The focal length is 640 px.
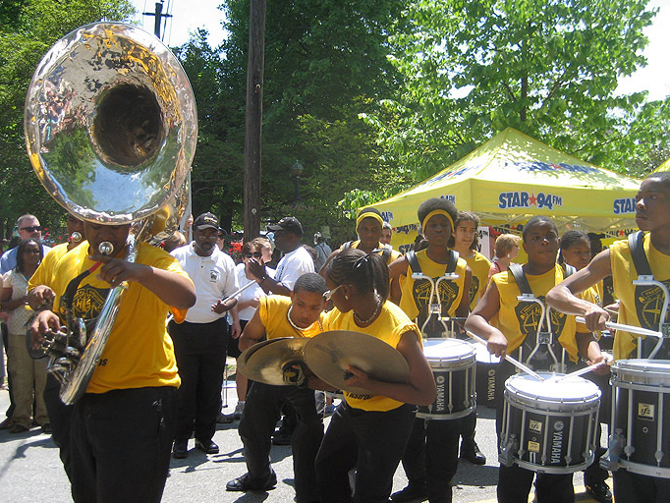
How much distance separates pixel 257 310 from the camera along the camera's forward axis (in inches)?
180

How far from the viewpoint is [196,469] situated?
5.25 m

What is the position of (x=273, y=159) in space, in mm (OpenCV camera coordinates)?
(-2229, -3340, 23351)

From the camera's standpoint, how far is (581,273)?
3375 millimetres

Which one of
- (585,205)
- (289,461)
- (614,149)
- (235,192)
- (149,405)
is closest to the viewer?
(149,405)

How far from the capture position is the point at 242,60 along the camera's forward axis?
25.0 metres

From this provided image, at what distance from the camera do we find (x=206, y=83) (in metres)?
26.1

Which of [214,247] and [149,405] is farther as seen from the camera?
[214,247]

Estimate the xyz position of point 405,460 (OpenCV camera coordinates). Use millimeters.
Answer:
(490, 1456, 4420)

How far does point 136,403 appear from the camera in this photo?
2.82 meters

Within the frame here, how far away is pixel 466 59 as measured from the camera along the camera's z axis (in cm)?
1340

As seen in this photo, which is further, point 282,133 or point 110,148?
point 282,133

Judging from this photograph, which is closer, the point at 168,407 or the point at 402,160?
the point at 168,407

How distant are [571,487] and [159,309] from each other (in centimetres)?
235

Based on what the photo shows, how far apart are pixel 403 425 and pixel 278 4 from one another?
22181 mm

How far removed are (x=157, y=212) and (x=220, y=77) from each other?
2485 cm

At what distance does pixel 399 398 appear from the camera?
2907 mm

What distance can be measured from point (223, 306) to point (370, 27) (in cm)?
1883

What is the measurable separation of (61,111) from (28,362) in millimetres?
4393

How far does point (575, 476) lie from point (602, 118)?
32.4ft

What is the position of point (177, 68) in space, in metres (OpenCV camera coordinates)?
(-0.69, -0.80, 2.81)

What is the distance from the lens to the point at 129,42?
2.79 meters

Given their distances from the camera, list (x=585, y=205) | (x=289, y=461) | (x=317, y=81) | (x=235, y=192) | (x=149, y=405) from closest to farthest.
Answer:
(x=149, y=405) → (x=289, y=461) → (x=585, y=205) → (x=317, y=81) → (x=235, y=192)
